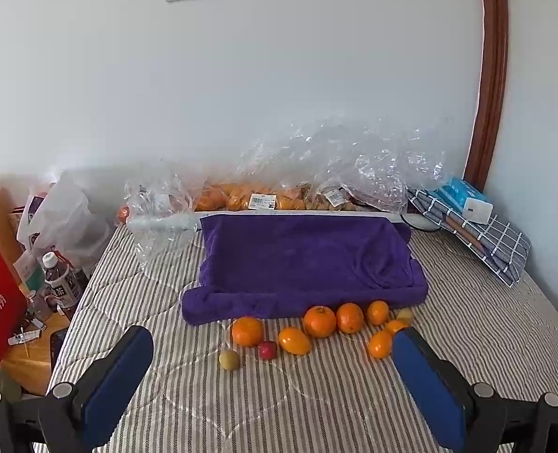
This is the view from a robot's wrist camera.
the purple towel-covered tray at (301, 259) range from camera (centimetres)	48.6
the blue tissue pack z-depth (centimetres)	55.0
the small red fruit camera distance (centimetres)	32.3
